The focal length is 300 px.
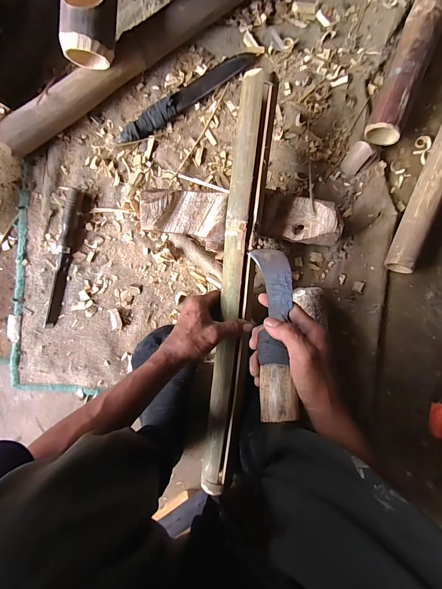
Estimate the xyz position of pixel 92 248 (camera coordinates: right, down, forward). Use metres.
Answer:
(-0.227, -0.081, 0.531)

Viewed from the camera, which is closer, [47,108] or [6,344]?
[47,108]

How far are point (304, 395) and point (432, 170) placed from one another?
442 mm

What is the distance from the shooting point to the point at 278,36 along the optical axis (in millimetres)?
507

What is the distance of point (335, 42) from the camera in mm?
515

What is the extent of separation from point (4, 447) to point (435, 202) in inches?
25.95

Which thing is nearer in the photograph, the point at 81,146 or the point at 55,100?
the point at 55,100

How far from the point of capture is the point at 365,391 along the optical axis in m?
0.55

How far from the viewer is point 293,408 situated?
337 millimetres

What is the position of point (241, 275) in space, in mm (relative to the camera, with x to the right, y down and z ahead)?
(31, -29, 460)

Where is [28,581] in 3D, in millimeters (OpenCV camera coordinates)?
(-87, 129, 135)

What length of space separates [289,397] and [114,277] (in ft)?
1.19

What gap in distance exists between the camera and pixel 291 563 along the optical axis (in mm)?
219

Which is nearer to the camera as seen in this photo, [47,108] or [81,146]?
[47,108]

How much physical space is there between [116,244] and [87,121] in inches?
8.44

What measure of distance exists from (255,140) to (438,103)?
0.37m

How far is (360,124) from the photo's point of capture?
52.0 centimetres

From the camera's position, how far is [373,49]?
1.684ft

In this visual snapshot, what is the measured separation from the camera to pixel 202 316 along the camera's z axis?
0.44 metres

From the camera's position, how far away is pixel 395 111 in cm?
47.4

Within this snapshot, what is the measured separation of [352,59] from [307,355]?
52.4 cm
